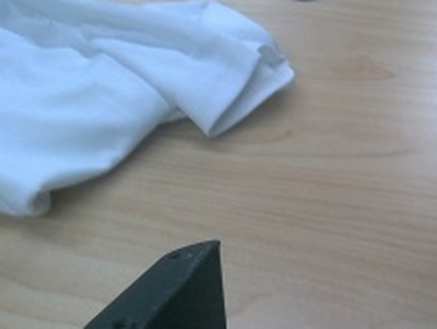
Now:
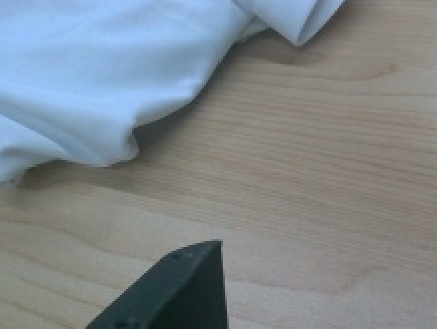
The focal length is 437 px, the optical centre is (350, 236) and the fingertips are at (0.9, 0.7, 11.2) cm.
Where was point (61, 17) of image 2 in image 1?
[6, 91]
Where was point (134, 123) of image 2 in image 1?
[50, 185]
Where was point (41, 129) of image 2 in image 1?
out of view
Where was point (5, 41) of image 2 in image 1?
out of view
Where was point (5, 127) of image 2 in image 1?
out of view
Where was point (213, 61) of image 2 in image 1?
[134, 139]
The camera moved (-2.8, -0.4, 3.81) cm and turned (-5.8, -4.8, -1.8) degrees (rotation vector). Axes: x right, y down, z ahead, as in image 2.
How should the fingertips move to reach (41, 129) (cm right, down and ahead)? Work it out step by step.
Same point in image 1: out of view, so can't triangulate
Estimated depth ≈ 16.1 cm
Right of the camera = (x - centre x) · depth / focal length = (41 - 350) · 16.1 / 437 = -11.4 cm
Down from the camera = (y - centre y) · depth / focal length = (129 - 236) · 16.1 / 437 = -3.9 cm
Offset = (right, down, depth) - fingertips = (-11.4, -3.9, 16.1) - (0.9, 0.7, 11.2) = (-12.3, -4.6, 4.9) cm
If I closed now, would that point be between the fingertips? no
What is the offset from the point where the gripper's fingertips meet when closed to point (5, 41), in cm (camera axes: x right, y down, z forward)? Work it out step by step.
Same point in image 1: out of view, so can't triangulate
Estimated depth ≈ 17.3 cm
Right of the camera ≈ -13.8 cm
Down from the camera ≈ -7.8 cm
Offset = (right, down, depth) - fingertips = (-13.8, -7.8, 17.3) - (0.9, 0.7, 11.2) = (-14.7, -8.5, 6.1) cm
If I closed now, would that point be between the fingertips? no
